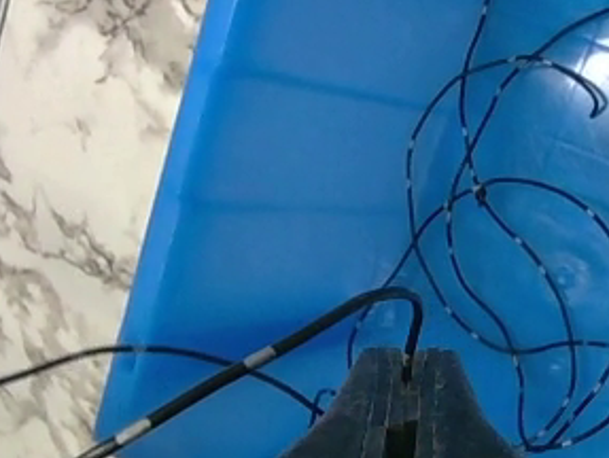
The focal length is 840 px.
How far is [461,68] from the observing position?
0.29 meters

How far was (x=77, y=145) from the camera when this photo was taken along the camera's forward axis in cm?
44.4

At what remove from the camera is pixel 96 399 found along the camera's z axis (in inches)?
17.28

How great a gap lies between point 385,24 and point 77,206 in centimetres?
24.0

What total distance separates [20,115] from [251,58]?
287 mm

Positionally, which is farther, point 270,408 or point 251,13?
point 270,408

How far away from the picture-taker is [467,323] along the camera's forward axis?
0.957 ft

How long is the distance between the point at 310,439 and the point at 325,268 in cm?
18.5

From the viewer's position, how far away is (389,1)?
25.1cm

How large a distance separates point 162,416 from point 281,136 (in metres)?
0.09

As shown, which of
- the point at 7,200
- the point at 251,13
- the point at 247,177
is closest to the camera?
the point at 251,13

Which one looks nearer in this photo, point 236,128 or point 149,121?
point 236,128

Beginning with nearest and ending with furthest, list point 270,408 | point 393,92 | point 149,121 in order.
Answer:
point 393,92 → point 270,408 → point 149,121

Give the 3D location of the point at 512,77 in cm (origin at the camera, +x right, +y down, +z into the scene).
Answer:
(7.1, -5.2, 27.8)

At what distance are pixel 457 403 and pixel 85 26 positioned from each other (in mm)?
375

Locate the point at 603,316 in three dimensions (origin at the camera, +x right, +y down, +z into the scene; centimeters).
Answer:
(9.7, 2.9, 25.9)

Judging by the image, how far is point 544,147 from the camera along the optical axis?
0.27 m

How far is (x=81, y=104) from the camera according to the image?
442mm

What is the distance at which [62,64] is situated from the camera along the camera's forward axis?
0.45 m

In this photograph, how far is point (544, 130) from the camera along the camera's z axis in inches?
10.70

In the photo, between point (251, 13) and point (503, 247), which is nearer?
point (251, 13)

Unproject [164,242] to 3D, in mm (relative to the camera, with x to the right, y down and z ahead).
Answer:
(-36, 4, 232)

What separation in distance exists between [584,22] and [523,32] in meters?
0.02
